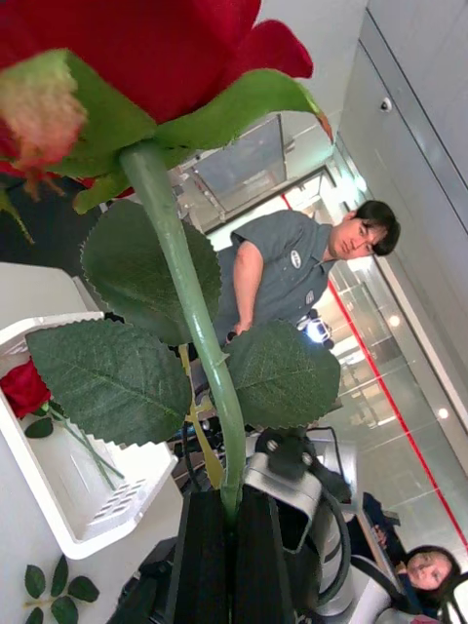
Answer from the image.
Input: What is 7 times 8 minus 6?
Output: It's 50.
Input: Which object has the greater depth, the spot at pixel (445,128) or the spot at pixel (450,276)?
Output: the spot at pixel (450,276)
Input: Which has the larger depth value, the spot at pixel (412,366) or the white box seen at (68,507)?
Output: the spot at pixel (412,366)
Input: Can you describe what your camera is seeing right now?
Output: My gripper is holding a red rose with a green stem and leaves, with a white basket holding another rose to the left and two people in the background of a glass-walled room.
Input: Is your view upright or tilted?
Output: The view is tilted, so the people and the room appear at a slant.
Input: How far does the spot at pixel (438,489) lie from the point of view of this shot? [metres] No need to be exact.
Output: 4.7 m
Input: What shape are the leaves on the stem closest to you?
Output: They are broad ovals with jagged, saw-toothed edges.
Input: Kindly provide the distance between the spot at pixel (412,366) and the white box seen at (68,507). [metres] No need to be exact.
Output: 5.0 m
